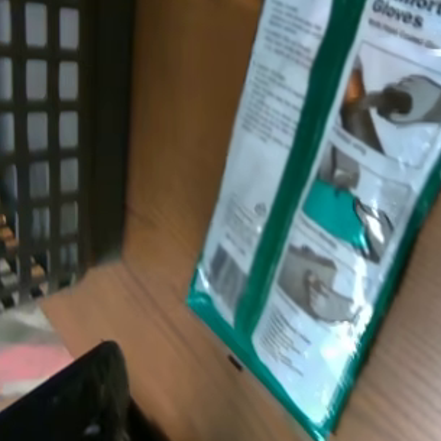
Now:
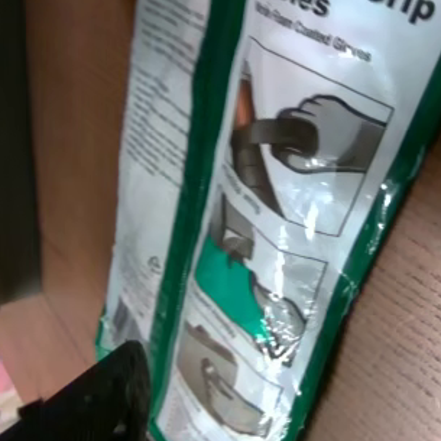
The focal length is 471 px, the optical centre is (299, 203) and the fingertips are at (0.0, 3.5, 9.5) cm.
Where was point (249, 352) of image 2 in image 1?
[348, 256]
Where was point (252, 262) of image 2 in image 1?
[356, 189]
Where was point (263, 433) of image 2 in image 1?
[353, 318]
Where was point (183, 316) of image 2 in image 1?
[286, 243]
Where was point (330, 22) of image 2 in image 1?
[423, 31]
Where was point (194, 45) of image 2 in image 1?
[311, 48]
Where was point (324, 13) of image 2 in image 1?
[419, 26]
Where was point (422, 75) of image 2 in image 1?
out of view
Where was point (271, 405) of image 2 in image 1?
[361, 295]
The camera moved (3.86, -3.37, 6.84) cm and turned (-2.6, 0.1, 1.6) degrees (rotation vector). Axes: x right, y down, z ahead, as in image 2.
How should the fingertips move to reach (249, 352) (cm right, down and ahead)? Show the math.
Match in image 1: (348, 256)
Lens distortion: small
With the camera's turn undone = (348, 256) rotated by (2.6, -0.1, -1.6) degrees = (348, 233)
Disparity in y = 233 − 352 = -119 px
Pixels from centre = 233 − 203 = 30 px
Depth = (focal length × move down − pixels from centre × move ahead) ÷ disparity = (471 × (-3.37) − 30 × 6.84) ÷ (-119) = (-1587.27 − 205.2) ÷ (-119) = -1792.47 ÷ (-119) = 15.1 cm
Right of the camera = (x − centre x) × depth ÷ focal length = (249 − 299) × 15.1 ÷ 471 = -1.6 cm
Down from the camera = (y − centre y) × depth ÷ focal length = (352 − 203) × 15.1 ÷ 471 = 4.8 cm
From the fingertips = (right, down, depth) − fingertips = (-1.6, 4.8, 15.1) − (0.0, 3.5, 9.5) = (-1.6, 1.3, 5.6) cm
Is that point where the fingertips would close? no
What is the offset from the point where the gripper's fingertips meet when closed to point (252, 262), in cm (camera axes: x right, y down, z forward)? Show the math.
Match in image 1: (356, 189)
Lens distortion: small
With the camera's turn undone = (356, 189) rotated by (2.6, -0.1, -1.6) degrees = (355, 166)
Disparity in x = 355 − 252 = 103 px
Pixels from centre = 355 − 299 = 56 px
Depth = (focal length × move right − pixels from centre × move ahead) ÷ disparity = (471 × 3.86 − 56 × 6.84) ÷ 103 = (1818.06 − 383.04) ÷ 103 = 1435.02 ÷ 103 = 13.9 cm
Right of the camera = (x − centre x) × depth ÷ focal length = (252 − 299) × 13.9 ÷ 471 = -1.4 cm
Down from the camera = (y − centre y) × depth ÷ focal length = (262 − 203) × 13.9 ÷ 471 = 1.7 cm
From the fingertips = (right, down, depth) − fingertips = (-1.4, 1.7, 13.9) − (0.0, 3.5, 9.5) = (-1.4, -1.8, 4.4) cm
Is that point where the fingertips would close? no
